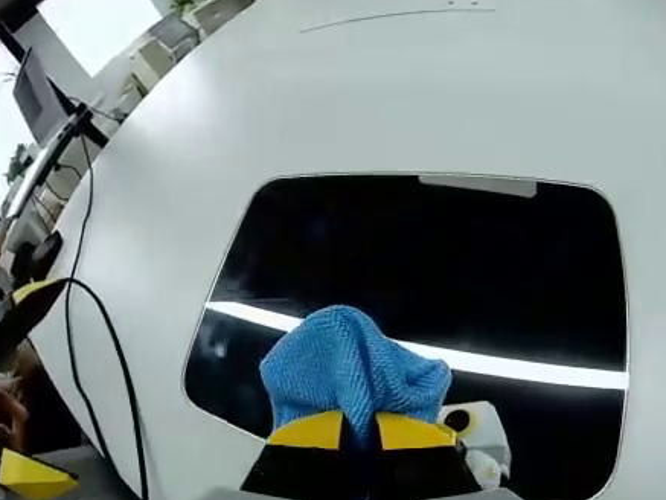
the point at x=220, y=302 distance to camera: 7.5 in.
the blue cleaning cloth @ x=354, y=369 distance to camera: 4.2 in.
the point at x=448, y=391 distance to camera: 4.7 in.
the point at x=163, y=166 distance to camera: 13.4 in.
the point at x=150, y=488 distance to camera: 5.6 in.
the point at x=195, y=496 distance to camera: 5.2 in.
